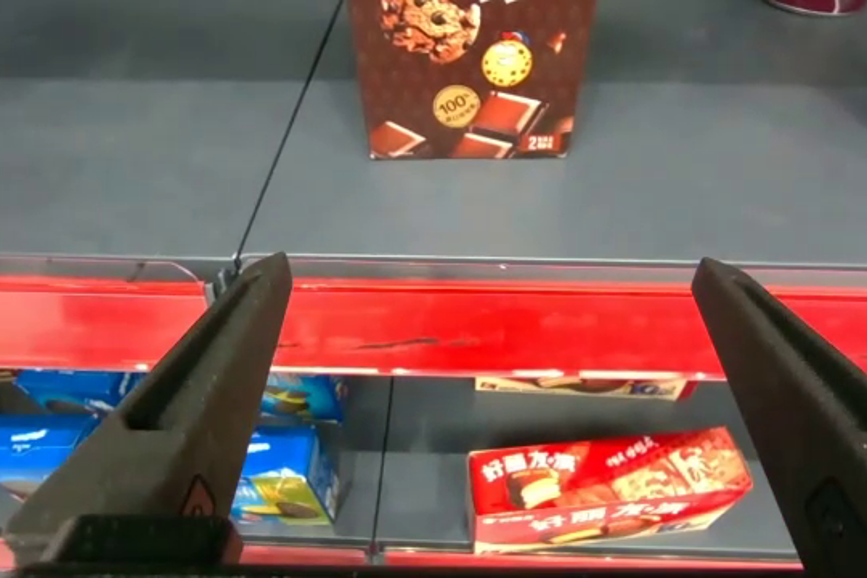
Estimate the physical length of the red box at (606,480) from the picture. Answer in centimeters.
25.0 centimeters
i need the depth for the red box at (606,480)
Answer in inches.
18.4 inches
